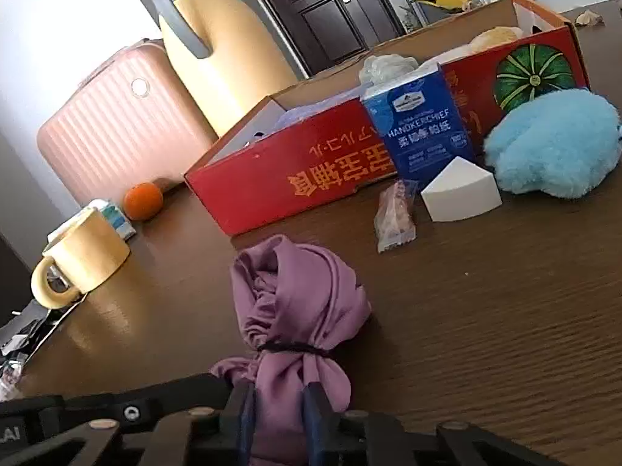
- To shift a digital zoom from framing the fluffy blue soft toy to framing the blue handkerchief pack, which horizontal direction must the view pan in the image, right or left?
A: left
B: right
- A
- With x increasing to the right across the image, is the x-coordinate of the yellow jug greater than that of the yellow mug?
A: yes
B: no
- A
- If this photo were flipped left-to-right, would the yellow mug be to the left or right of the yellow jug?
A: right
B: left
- A
